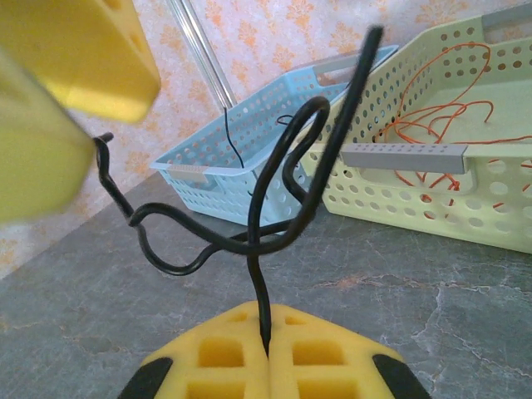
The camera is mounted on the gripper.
How far does the hand need to go straight ahead to be even with the blue basket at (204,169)? Roughly is fine.
220 millimeters
Is the tool tip left of the blue basket? (yes/no)
No
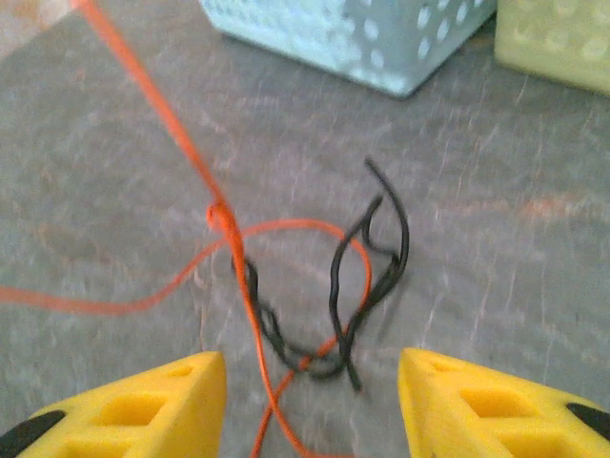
How far does the hand need to go straight ahead to be even with the light blue perforated plastic basket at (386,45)? Roughly is fine.
120 millimeters
Is the tool tip left of the light blue perforated plastic basket? (yes/no)
Yes
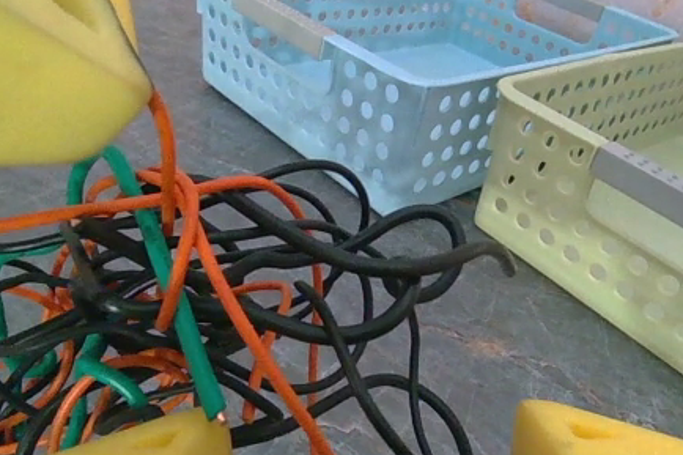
How far does the hand need to go straight ahead to be even with the blue basket at (370,59)? Roughly is fine.
214 millimeters
Is the tool tip left of the pale green basket at (657,180)? (yes/no)
Yes
